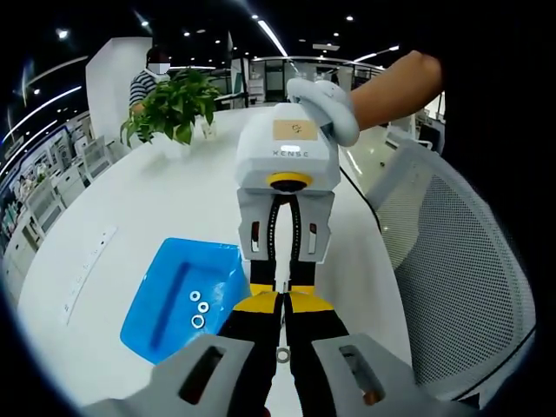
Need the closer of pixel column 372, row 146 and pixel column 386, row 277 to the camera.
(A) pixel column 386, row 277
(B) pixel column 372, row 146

(A)

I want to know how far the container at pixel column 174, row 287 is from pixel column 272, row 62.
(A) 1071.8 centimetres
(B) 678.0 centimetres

(B)

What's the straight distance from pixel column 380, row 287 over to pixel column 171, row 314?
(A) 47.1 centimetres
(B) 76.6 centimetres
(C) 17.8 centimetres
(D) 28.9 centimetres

(D)

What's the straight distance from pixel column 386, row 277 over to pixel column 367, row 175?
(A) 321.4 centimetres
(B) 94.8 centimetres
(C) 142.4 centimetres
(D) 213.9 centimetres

(D)

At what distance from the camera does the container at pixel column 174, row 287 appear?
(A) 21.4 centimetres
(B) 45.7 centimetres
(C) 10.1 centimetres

(A)

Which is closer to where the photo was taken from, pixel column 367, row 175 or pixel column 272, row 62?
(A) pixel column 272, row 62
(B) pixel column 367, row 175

(B)

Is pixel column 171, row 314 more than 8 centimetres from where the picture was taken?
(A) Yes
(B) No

(A)

